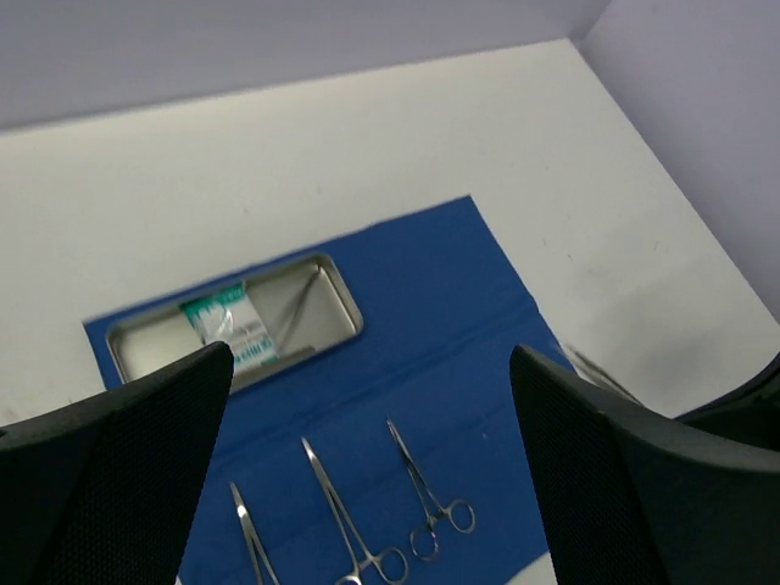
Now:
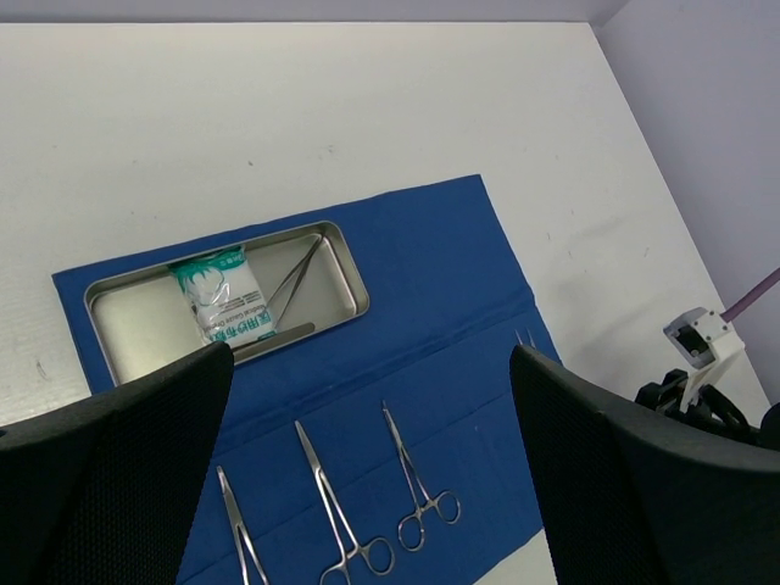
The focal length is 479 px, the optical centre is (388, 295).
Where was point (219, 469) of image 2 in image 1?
[233, 485]
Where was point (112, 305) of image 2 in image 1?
[134, 344]
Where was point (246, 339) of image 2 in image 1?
[250, 365]
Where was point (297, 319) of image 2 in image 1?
[298, 344]
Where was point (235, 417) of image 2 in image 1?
[245, 437]
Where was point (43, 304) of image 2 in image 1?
[74, 348]
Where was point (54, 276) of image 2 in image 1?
[83, 322]
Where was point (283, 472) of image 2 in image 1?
[292, 486]
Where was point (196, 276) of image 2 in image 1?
[202, 311]
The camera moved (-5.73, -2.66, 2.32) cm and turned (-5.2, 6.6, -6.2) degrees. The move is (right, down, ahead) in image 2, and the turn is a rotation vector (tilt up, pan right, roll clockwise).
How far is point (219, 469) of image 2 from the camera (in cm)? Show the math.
In image 1: (233, 485)
Lens distortion: small
Without the rotation = (233, 485) rotated by (5.2, -6.6, 6.2) degrees = (157, 423)
Disparity in x = 157 − 219 = -62 px
Pixels from centre = 157 − 388 = -231 px
Depth = (focal length × move right − pixels from centre × move ahead) / disparity = (479 × (-5.73) − (-231) × 2.32) / (-62) = (-2744.67 − (-535.92)) / (-62) = -2208.75 / (-62) = 35.6 cm
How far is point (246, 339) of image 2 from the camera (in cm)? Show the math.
In image 1: (250, 365)
Lens distortion: small
Without the rotation = (250, 365) rotated by (5.2, -6.6, 6.2) degrees = (185, 304)
Disparity in x = 185 − 246 = -61 px
Pixels from centre = 185 − 388 = -203 px
Depth = (focal length × move right − pixels from centre × move ahead) / disparity = (479 × (-5.73) − (-203) × 2.32) / (-61) = (-2744.67 − (-470.96)) / (-61) = -2273.71 / (-61) = 37.3 cm
